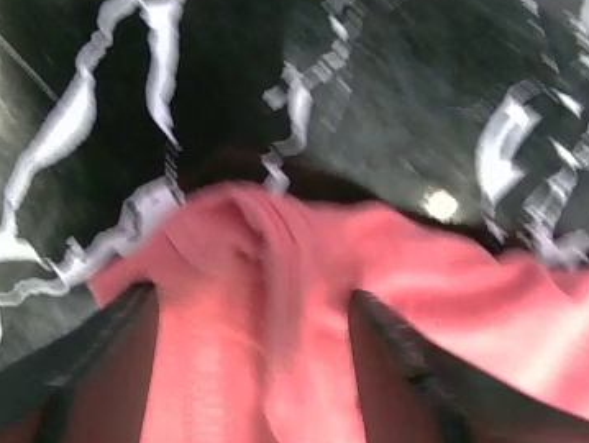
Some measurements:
1. Compute the depth of the spot at column 146, row 427 in camera coordinates. In inches, please. Round it. Write numbers in words.
Six inches.
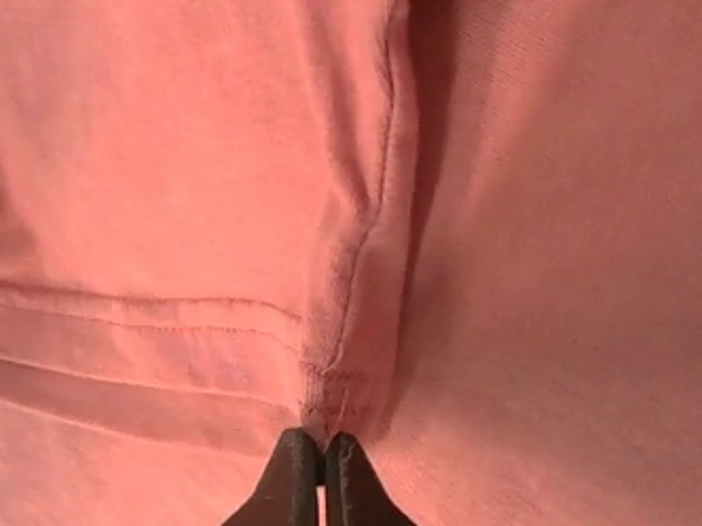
2. Compute the depth of the spot at column 362, row 377 in camera coordinates. In inches, please. Round it. Write numbers in words.
Six inches.
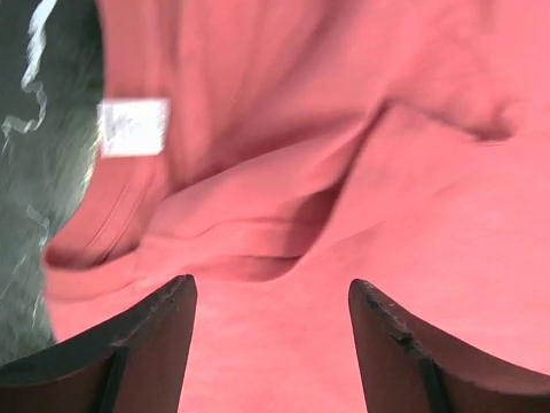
3. Compute the depth of the spot at column 81, row 107 in camera coordinates. In inches, please. Round it. Write numbers in words.
Nine inches.
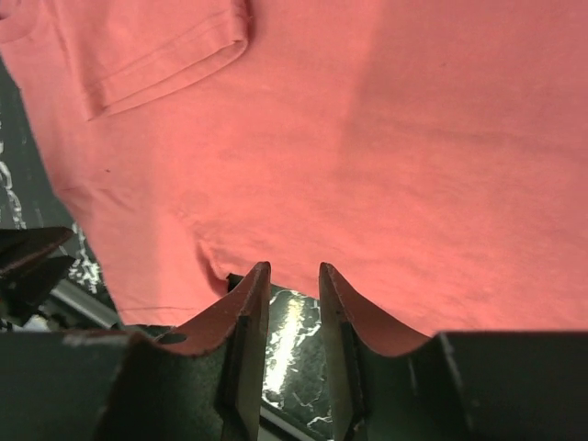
4. Compute the depth of the spot at column 0, row 307 in camera coordinates. In inches, please. Round it. Write numbers in words.
Twelve inches.
